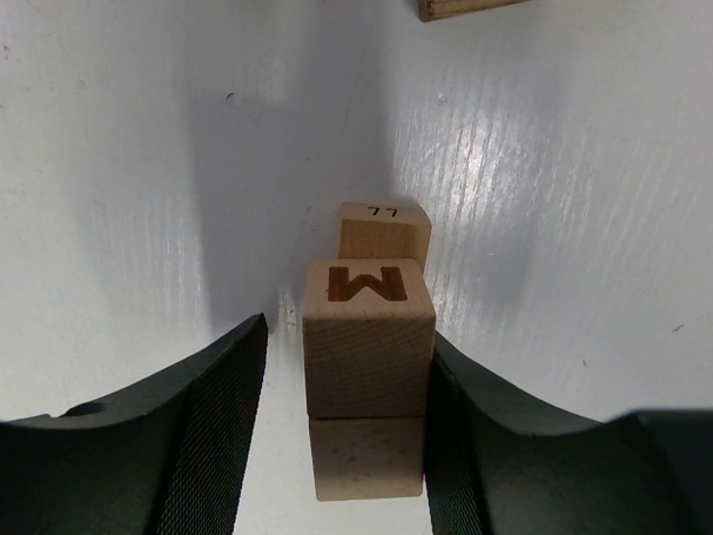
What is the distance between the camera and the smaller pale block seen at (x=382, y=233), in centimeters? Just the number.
12.3

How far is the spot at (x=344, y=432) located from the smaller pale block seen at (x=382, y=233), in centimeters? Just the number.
5.2

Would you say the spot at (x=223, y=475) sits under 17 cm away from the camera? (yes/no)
yes

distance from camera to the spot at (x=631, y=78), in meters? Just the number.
0.122

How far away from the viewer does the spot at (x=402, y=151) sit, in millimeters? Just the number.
128

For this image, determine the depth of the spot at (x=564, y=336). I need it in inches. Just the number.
6.2

